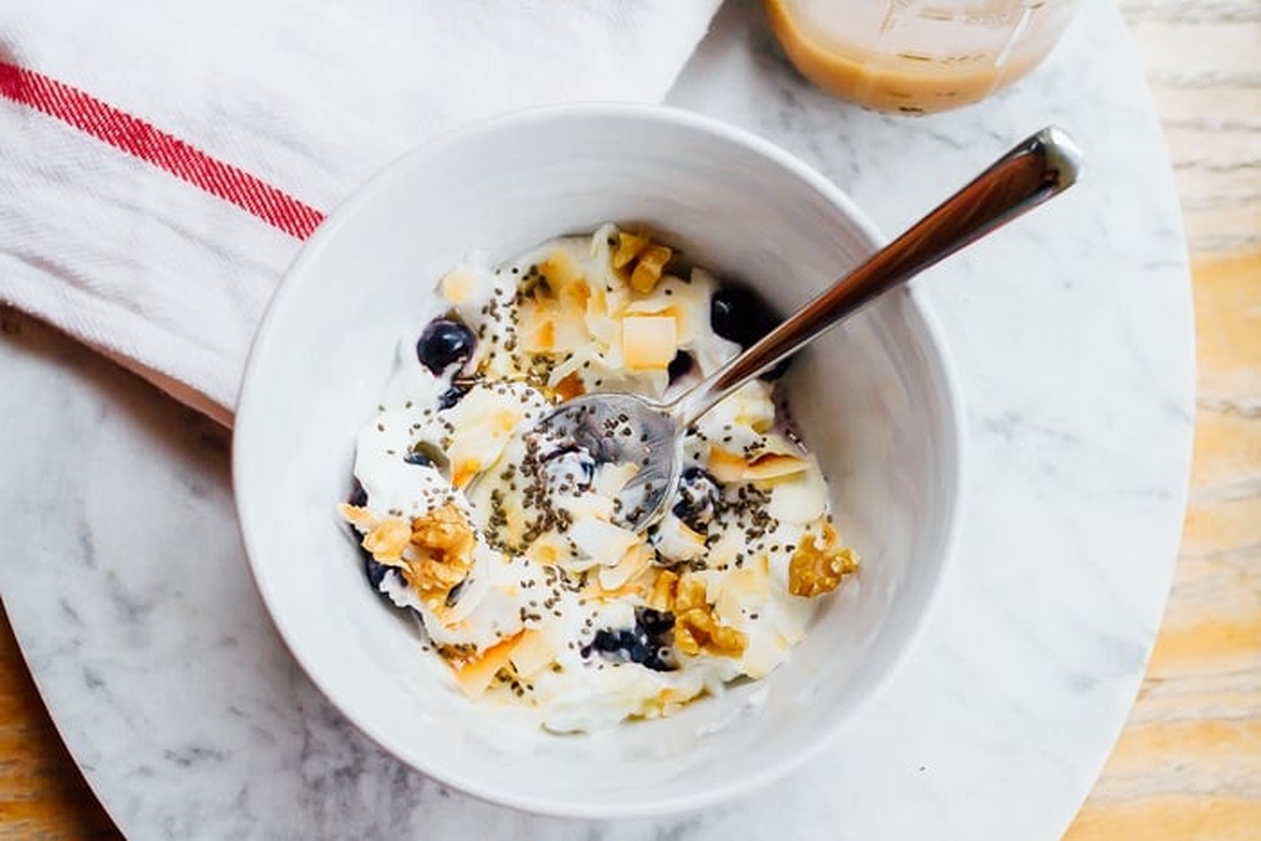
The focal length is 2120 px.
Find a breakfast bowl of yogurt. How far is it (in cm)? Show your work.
Position in the image: (541, 528)
Endpoints: (308, 247), (881, 679)
Apparent size = sqrt((881 - 308)**2 + (679 - 247)**2) = 718 px
True size ~ 15.3 cm
Depth = focal length * true size / apparent size = 2120 * 15.3 / 718 = 45.2 cm
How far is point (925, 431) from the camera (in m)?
0.432
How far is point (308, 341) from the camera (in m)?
0.431
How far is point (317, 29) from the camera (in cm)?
49.1
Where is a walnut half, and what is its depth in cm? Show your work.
Position in the image: (420, 548)
Endpoints: (343, 514), (471, 568)
Apparent size = sqrt((471 - 343)**2 + (568 - 514)**2) = 139 px
True size ~ 2.9 cm
Depth = focal length * true size / apparent size = 2120 * 2.9 / 139 = 44.2 cm
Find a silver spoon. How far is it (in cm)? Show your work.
Position in the image: (840, 301)
Endpoints: (597, 458), (1072, 144)
Apparent size = sqrt((1072 - 597)**2 + (458 - 144)**2) = 569 px
True size ~ 11.5 cm
Depth = focal length * true size / apparent size = 2120 * 11.5 / 569 = 42.8 cm
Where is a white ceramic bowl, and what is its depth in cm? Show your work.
Position in the image: (833, 404)
Endpoints: (260, 339), (946, 550)
Apparent size = sqrt((946 - 260)**2 + (550 - 339)**2) = 718 px
True size ~ 14.9 cm
Depth = focal length * true size / apparent size = 2120 * 14.9 / 718 = 44.0 cm
